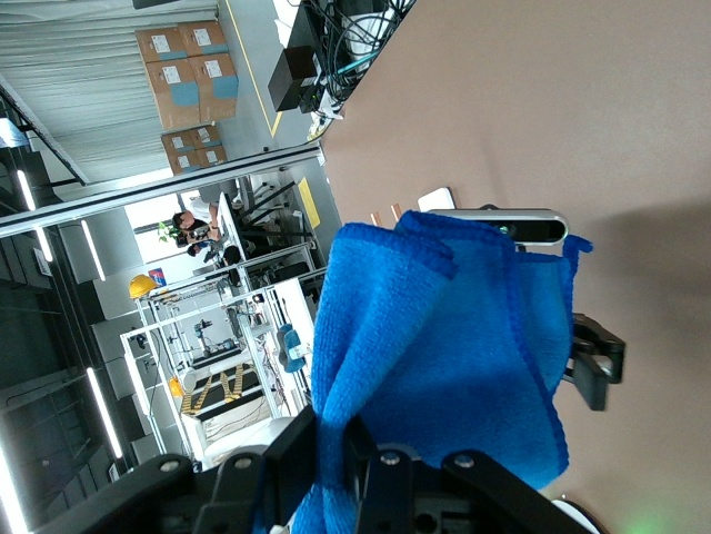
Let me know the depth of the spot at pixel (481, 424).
15.8 cm.

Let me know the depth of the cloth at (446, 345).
16.1 cm.

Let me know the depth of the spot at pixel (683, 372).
49.2 cm.

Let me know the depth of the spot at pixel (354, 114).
106.6 cm.

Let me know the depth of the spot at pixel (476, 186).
73.9 cm.

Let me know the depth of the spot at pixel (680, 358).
49.1 cm.

